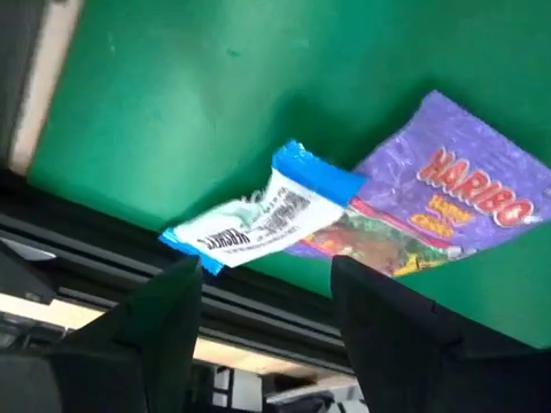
[request] How far do I shift left or right to line up with the purple Haribo bag at (454, 200)?
[1] right 64 mm
[2] left 64 mm
[reply] [1]
[request] What is the forward (approach-axis) distance from the jaw tips to the blue-and-white wrapper at (258, 212)?
[1] 7 mm
[2] 30 mm
[3] 15 mm
[4] 3 mm
[reply] [2]
[request] Need to align with the blue-and-white wrapper at (258, 212): what's my horizontal and vertical correction? Report lengths in millimeters.
[reply] Left 3 mm, then up 8 mm
[request] The purple Haribo bag at (454, 200) relative to the end effector axis, up/down, as seen from the wrist camera? Report lengths in millimeters.
[reply] Up 15 mm
[request] Teleop check — nudging the hand 55 mm forward, would it still be short of the purple Haribo bag at (454, 200)?
[1] No
[2] Yes
[reply] [1]
